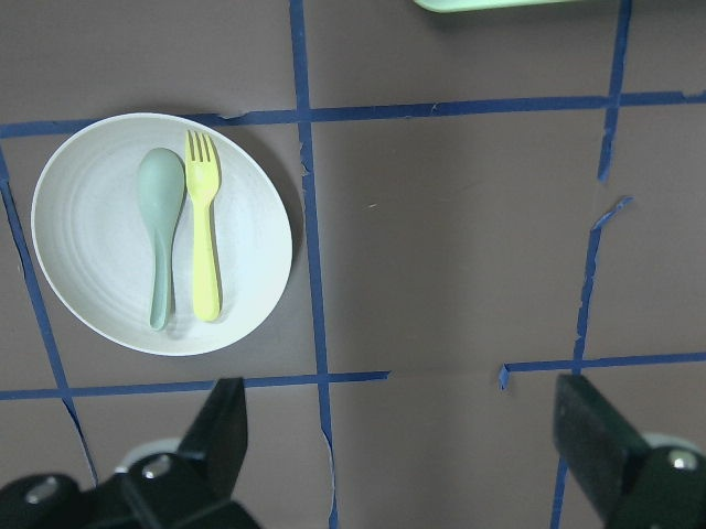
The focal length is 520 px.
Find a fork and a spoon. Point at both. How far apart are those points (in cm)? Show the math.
Fork: at (202, 164), depth ≈ 39.1 cm
Spoon: at (160, 173), depth ≈ 39.9 cm
Gap across the image ≈ 3.5 cm
Depth gap = 39.9 - 39.1 = 0.8 cm
Distance = √(gap across the image² + depth gap²) = √(3.5² + 0.8²) = 3.6 cm
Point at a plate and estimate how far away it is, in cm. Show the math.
Pixel: (89, 234)
Edge pixels: (40, 174), (280, 294)
Size in the image = √((280 - 40)² + (294 - 174)²) = 268 px
Real size ≈ 19.8 cm
Depth = focal length · real size / size in the image = 520 · 19.8 / 268 = 38.4 cm
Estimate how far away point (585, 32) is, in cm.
37.8
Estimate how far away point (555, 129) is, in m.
0.40
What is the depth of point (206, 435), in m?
0.11
